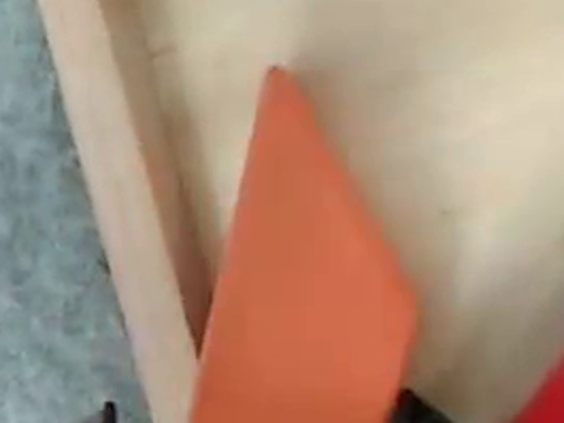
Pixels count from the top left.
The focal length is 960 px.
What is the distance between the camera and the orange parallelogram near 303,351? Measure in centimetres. 13.0 cm or so.
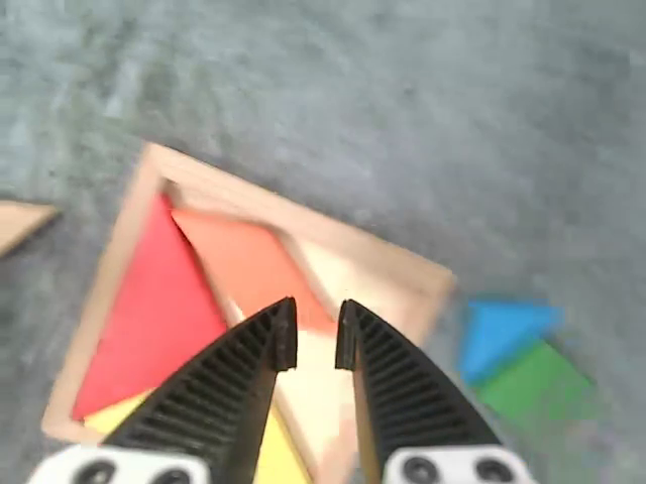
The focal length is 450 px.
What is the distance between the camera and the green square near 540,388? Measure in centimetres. 18.8 cm or so.
